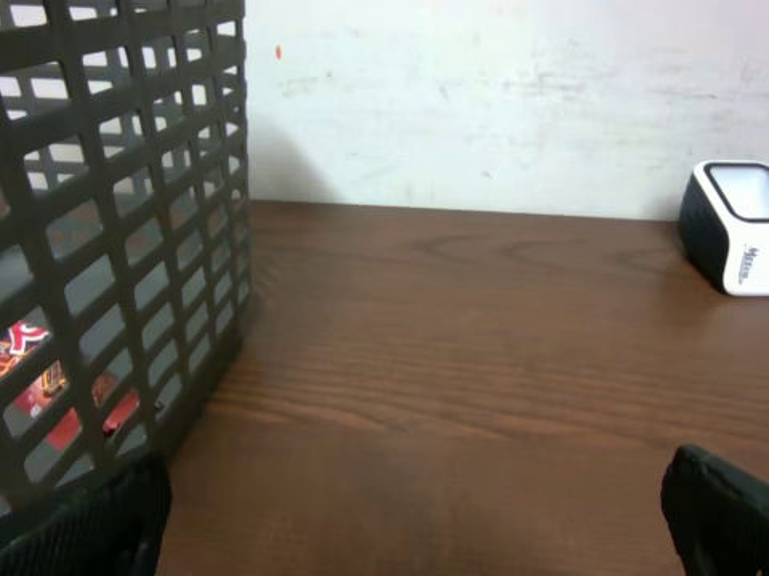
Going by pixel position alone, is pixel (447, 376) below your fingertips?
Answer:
No
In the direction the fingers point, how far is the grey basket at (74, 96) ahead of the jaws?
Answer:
10.2 centimeters
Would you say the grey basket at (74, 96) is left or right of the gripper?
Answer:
Left
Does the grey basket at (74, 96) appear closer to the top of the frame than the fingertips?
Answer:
Yes
